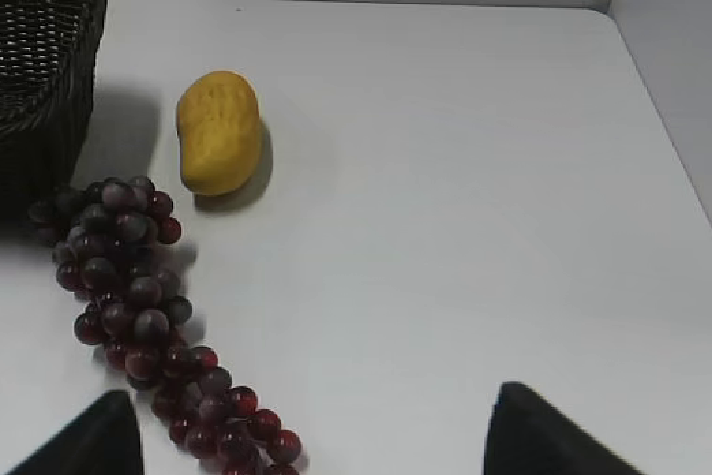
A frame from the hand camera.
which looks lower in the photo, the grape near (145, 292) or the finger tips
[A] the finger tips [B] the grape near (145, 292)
[A]
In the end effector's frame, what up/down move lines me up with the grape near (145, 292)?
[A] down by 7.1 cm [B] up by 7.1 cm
[A]
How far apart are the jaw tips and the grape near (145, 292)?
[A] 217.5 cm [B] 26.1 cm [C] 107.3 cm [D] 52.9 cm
[B]
